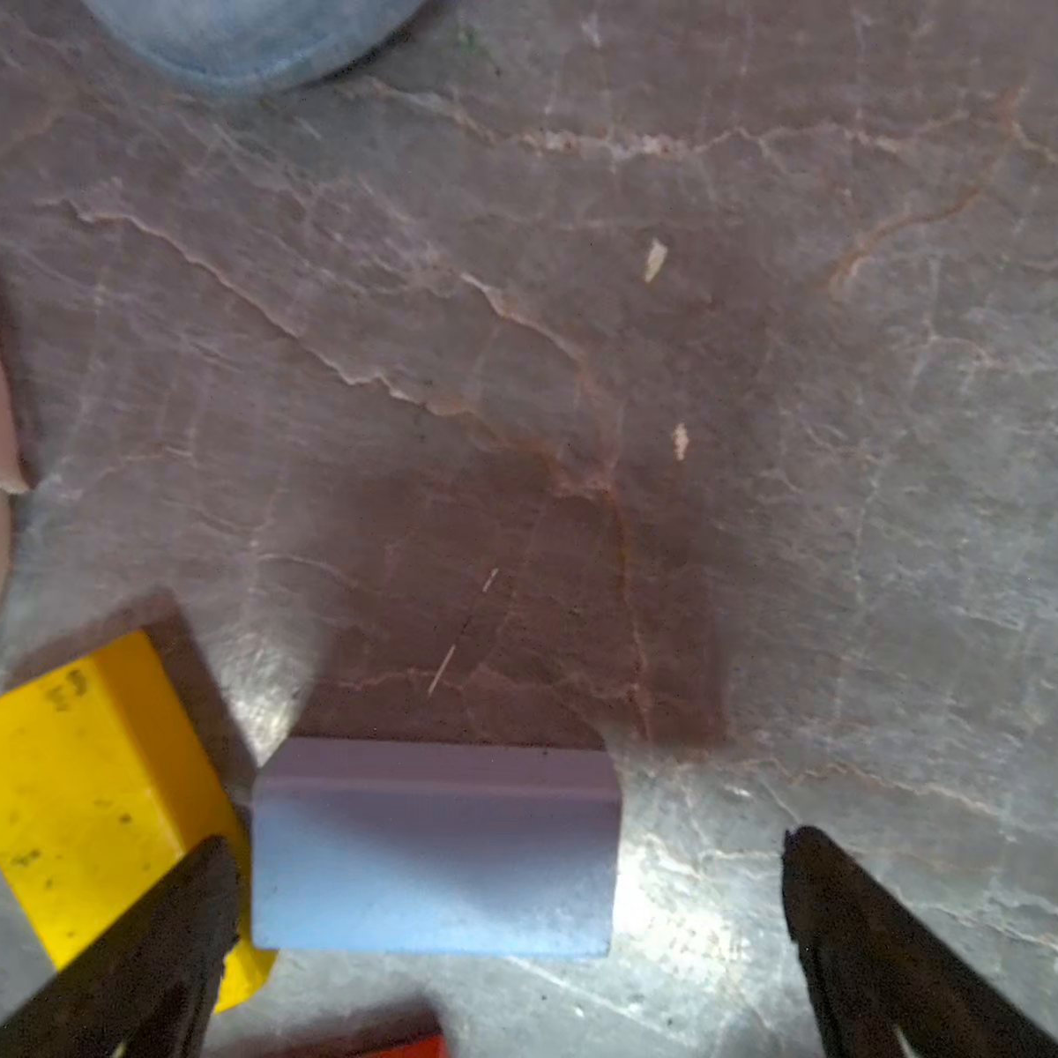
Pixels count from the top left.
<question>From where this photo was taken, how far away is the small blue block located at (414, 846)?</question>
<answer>0.097 meters</answer>
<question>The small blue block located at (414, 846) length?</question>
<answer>0.059 meters</answer>
